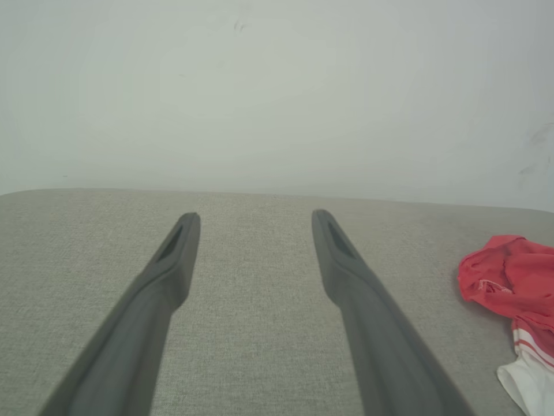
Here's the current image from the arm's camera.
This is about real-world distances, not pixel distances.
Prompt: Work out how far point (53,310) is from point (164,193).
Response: Straight-line distance, point (53,310) to point (164,193): 24.7 cm.

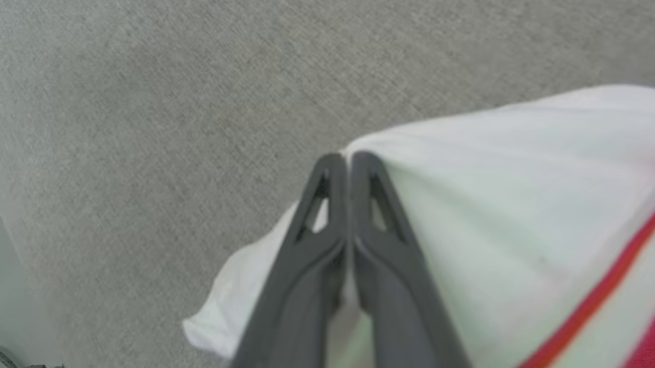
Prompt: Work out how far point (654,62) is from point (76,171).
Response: Straight-line distance, point (654,62) to point (76,171): 25.4 cm.

